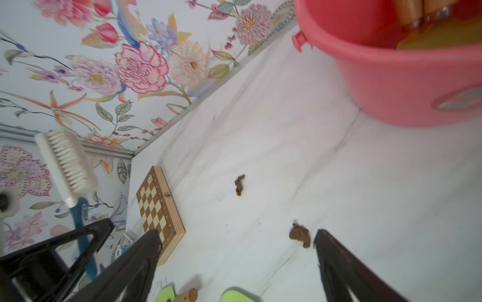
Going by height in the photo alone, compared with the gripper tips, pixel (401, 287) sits lower.
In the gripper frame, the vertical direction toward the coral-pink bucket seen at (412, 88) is up.
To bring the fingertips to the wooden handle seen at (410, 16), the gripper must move 190 millimeters to the right, 123 millimeters up and 161 millimeters forward.
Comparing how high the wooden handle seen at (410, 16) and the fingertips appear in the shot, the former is higher.
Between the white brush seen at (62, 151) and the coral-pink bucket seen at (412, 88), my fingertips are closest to the coral-pink bucket.
